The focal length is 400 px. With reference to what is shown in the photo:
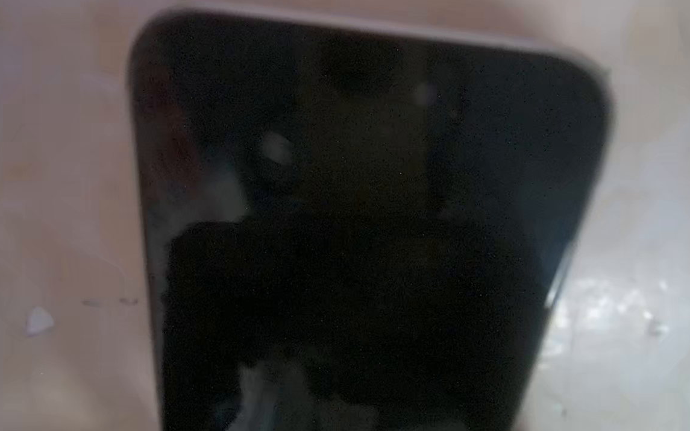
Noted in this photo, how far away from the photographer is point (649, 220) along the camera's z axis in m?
0.075

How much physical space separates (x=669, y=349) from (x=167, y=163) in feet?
0.336

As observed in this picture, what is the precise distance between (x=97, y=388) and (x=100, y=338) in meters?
0.013

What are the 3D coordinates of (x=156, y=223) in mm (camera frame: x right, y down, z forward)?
(-31, 1, 66)

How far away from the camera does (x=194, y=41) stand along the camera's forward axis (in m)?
0.058

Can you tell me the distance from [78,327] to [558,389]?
0.103m

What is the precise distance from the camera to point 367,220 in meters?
0.066

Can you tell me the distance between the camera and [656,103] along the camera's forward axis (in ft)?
0.228

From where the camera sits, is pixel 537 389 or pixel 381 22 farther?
pixel 537 389

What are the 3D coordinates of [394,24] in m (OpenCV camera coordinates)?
(0.008, -0.028, 0.066)

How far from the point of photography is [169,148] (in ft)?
0.205

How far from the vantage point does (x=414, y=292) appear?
2.72 inches

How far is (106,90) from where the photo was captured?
6.9 centimetres

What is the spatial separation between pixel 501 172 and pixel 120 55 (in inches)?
2.49

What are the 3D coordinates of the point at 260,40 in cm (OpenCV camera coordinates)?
(-1.2, -2.2, 5.8)

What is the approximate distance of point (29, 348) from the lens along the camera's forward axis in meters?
0.085

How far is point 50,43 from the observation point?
0.221 ft

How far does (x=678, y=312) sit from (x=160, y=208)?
3.92 inches

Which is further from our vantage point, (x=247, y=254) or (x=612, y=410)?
(x=612, y=410)

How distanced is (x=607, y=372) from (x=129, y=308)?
10.1cm
